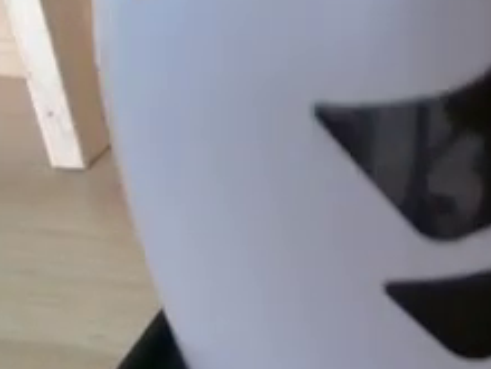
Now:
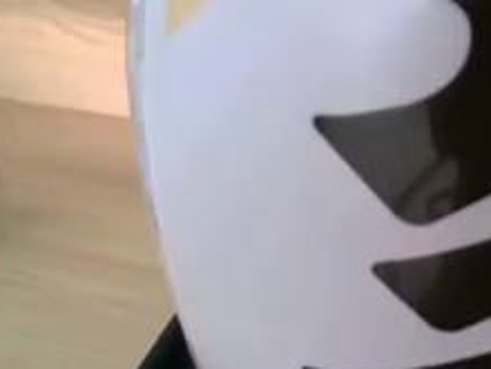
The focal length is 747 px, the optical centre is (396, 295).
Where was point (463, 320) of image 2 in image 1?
moved
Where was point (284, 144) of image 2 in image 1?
moved
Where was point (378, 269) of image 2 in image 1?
moved
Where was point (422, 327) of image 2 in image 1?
moved
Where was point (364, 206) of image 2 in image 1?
moved
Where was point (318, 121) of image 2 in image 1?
moved
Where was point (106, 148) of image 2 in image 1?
out of view
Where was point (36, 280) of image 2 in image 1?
out of view
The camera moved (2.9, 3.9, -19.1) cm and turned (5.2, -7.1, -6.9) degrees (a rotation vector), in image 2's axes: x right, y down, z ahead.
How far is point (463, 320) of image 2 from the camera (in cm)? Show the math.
In image 1: it moved, so can't triangulate
Estimated depth: about 6.2 cm
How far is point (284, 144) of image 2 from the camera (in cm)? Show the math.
In image 1: it moved, so can't triangulate
Estimated depth: about 5.8 cm
